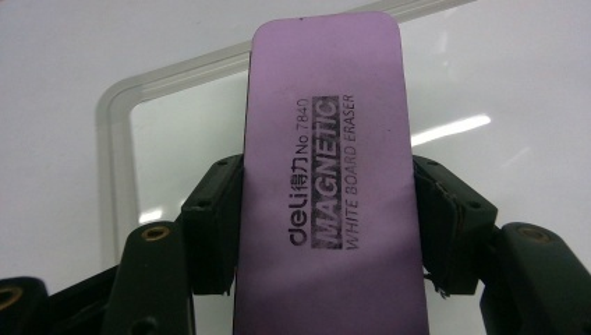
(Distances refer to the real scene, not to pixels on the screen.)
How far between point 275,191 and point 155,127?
0.326 feet

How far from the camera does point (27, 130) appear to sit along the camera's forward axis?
0.563 feet

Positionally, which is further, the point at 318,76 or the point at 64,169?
the point at 64,169

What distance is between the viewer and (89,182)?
15.5cm

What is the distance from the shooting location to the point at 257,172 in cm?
8.4

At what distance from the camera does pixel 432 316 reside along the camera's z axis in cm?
11.1

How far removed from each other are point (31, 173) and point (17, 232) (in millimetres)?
31

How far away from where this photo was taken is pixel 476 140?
13.2 centimetres

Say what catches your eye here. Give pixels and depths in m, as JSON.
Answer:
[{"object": "whiteboard", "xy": [487, 105], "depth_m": 0.137}, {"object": "purple eraser", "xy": [328, 173], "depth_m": 0.081}, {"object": "pale table", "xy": [55, 84], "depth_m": 0.182}]

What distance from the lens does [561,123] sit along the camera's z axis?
131 mm

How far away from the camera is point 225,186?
2.95 inches

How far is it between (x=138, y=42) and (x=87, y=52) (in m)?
0.034

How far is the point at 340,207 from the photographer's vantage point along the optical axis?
0.078 metres

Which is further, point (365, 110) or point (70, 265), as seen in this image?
point (70, 265)

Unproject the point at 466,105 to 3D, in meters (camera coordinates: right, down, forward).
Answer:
(0.078, -0.029, 0.138)

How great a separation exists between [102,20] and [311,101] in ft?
0.622

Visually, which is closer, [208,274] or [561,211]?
[208,274]

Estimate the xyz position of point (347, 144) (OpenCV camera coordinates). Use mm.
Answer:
(14, -6, 82)
